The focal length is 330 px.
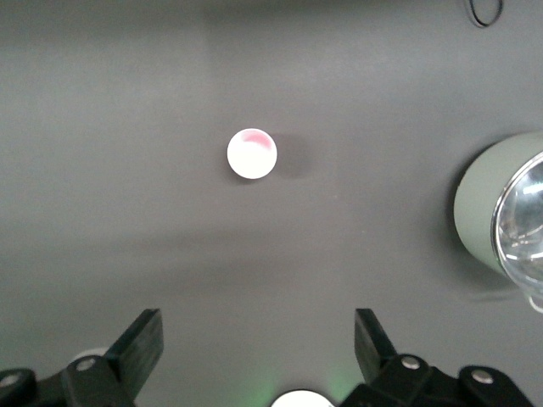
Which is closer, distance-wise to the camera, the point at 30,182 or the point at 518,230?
the point at 518,230

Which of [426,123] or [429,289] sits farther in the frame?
[429,289]

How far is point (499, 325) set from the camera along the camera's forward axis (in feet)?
2.130

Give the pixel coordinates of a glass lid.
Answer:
(510, 220)

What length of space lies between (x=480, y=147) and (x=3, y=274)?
94.2cm

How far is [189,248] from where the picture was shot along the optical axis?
0.631m

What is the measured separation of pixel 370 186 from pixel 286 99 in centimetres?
21.5

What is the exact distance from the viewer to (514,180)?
18.10 inches

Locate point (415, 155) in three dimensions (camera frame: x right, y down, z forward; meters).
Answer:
(0.250, -0.087, 0.578)

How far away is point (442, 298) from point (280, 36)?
0.571m

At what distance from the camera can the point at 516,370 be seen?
67.2 cm

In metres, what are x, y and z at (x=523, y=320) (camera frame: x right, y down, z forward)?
(0.494, 0.229, 0.645)

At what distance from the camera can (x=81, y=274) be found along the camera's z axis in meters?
0.650

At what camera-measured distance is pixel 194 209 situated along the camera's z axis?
24.12 inches

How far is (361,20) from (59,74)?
0.520m

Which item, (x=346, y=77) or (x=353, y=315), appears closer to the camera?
(x=346, y=77)

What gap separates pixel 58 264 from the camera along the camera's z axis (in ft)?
2.122

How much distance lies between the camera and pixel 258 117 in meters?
0.572
